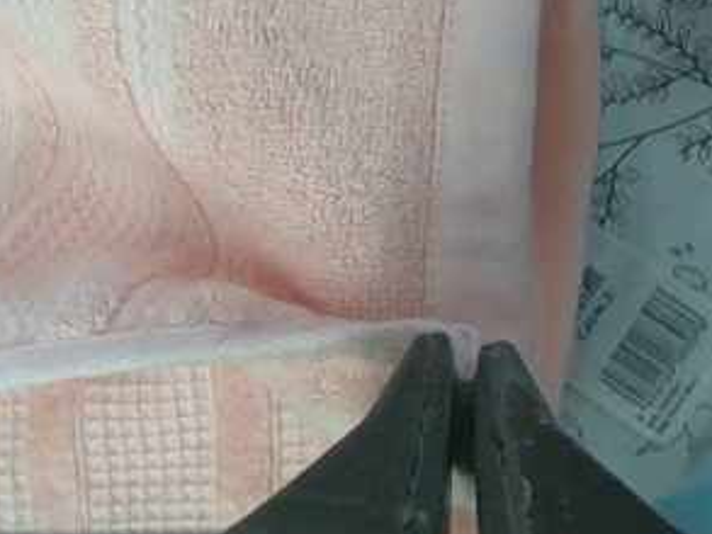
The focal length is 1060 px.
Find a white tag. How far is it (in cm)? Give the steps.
Position in the image: (657, 333)
Opposite edges: (595, 406), (674, 278)
Apparent span = √((674 - 595)² + (406 - 278)²) = 150 px
Real span ≈ 3.0 cm
Depth = focal length × real span / apparent span = 1060 × 3.0 / 150 = 21.2 cm
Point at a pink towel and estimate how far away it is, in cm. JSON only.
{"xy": [13, 100], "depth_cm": 19.9}
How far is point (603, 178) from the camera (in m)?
0.213
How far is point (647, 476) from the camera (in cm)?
21.1
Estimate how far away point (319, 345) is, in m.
0.167
